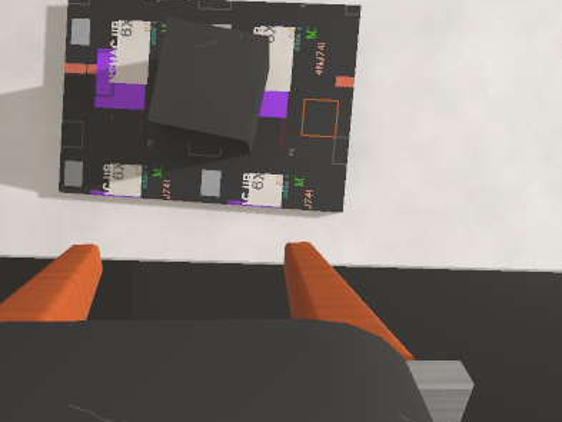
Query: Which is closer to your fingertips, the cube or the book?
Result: the cube
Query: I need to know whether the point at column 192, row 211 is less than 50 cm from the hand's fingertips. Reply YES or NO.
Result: YES
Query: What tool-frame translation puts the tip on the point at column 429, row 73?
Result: right 15.4 cm, up 0.2 cm, forward 23.6 cm
